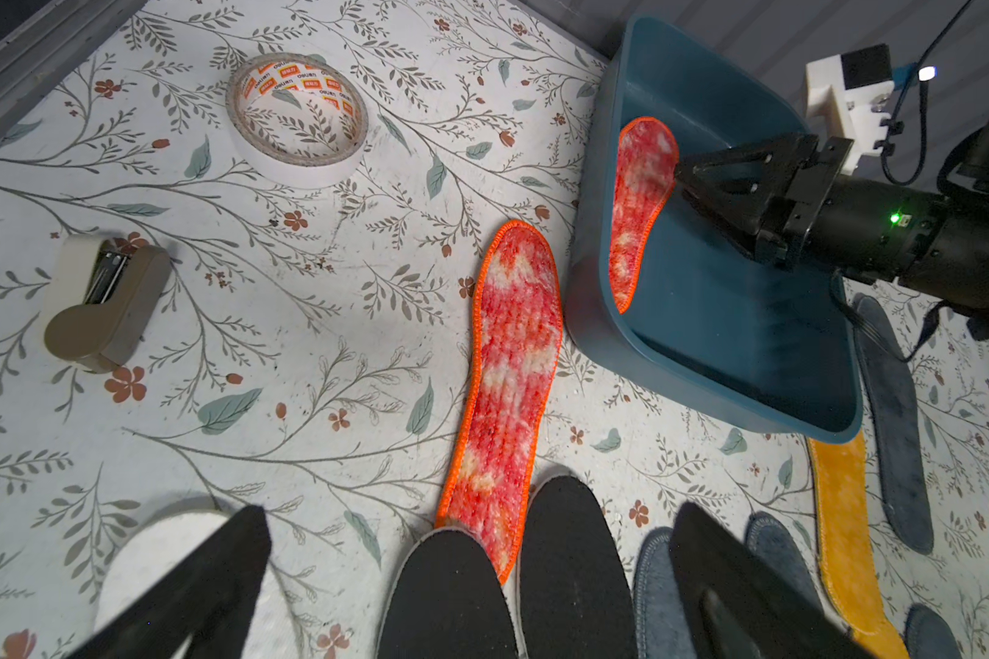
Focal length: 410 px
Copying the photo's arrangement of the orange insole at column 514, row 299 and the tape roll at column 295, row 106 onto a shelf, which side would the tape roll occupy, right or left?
Left.
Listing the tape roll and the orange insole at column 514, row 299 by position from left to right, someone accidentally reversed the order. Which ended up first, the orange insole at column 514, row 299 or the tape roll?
The orange insole.
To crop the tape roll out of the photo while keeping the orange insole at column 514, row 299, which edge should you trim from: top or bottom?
Top.
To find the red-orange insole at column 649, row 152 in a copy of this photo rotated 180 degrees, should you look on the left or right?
Left.
